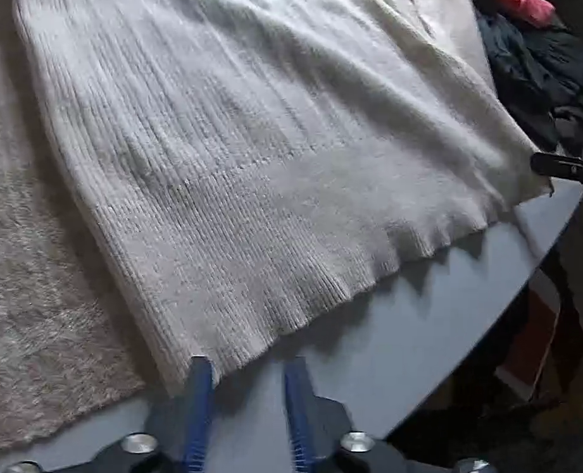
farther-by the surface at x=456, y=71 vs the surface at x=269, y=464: 136 mm.
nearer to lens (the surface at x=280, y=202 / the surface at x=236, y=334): The surface at x=236, y=334.
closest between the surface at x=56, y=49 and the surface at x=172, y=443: The surface at x=172, y=443.
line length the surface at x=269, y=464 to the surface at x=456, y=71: 295 mm.
